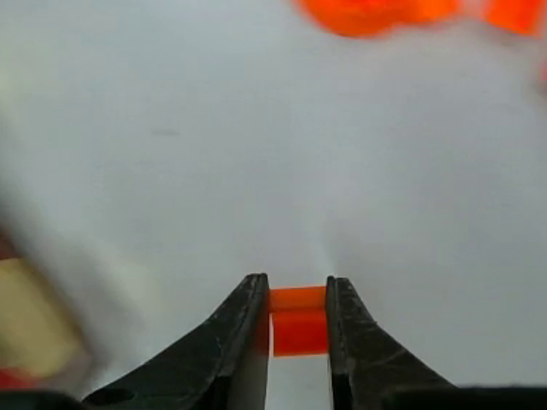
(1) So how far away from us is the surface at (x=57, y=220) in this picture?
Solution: 22.4 cm
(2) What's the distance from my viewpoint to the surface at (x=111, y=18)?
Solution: 19.3 cm
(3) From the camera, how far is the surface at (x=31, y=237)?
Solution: 22.3 cm
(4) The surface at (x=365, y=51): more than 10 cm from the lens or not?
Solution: yes
